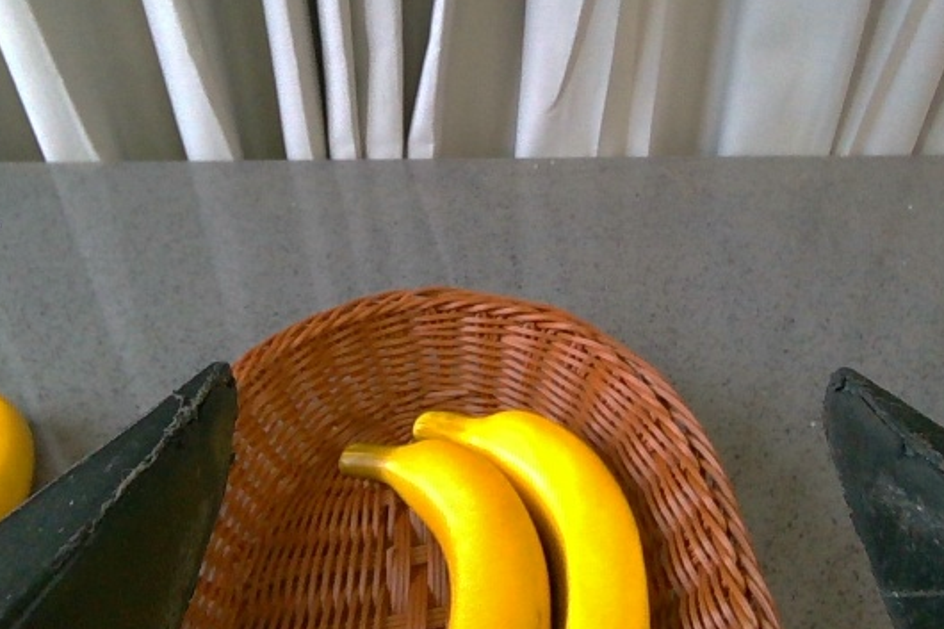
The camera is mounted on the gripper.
Q1. How far does the hand have to reach forward to get level with the wicker basket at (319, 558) (mm)? Tell me briefly.
A1. 117 millimetres more.

Q2. alignment move for the banana at (462, 496) (mm)? Tell me briefly.
A2. 12 millimetres left and 168 millimetres down, roughly.

Q3. Identify whether the wicker basket is left or right of the gripper in the image. Tell me briefly.
A3. For the wicker basket, it's left.

Q4. What distance along the pointing axis separates the jaws from the banana at (462, 496) (mm)? Tell me briefly.
A4. 118 millimetres or so.

